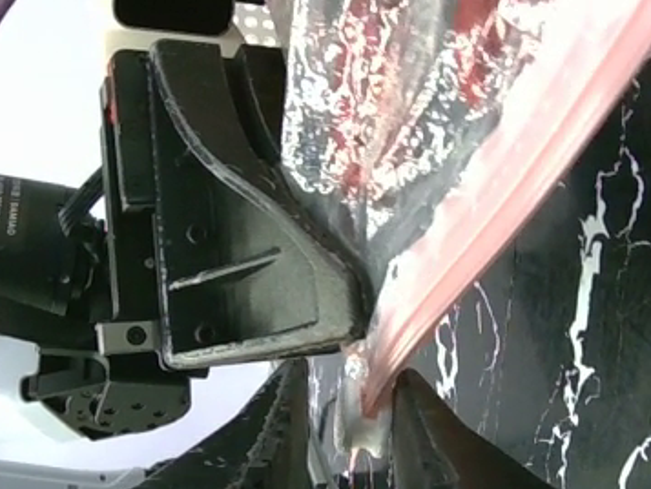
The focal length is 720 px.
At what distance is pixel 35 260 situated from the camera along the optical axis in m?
0.291

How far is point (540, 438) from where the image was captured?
20.5cm

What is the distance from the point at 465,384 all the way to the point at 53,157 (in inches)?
26.31

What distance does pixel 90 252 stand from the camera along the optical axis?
296mm

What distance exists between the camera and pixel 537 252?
207 mm

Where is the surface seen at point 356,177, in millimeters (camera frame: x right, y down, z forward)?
(7, -14, 150)

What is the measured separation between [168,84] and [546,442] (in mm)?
149

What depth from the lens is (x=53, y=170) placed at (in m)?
0.812

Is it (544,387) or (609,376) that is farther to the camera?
(544,387)

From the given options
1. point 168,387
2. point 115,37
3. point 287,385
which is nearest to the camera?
point 287,385

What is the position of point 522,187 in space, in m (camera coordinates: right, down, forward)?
(0.031, -0.009, 0.111)

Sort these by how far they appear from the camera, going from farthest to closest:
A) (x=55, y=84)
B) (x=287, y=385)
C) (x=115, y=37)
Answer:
(x=55, y=84)
(x=115, y=37)
(x=287, y=385)

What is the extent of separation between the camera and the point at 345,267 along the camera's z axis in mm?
153

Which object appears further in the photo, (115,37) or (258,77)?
(115,37)

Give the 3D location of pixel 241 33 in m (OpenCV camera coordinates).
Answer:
(-0.030, -0.077, 0.267)

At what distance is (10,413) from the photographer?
346 mm

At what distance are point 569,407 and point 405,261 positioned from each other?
8.5 centimetres

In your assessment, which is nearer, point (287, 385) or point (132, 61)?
point (287, 385)

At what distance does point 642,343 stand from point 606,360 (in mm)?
16

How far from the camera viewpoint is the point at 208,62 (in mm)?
218

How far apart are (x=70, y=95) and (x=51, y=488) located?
0.449 metres

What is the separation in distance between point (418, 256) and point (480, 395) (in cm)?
13.3

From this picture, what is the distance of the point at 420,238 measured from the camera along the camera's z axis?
13.2cm
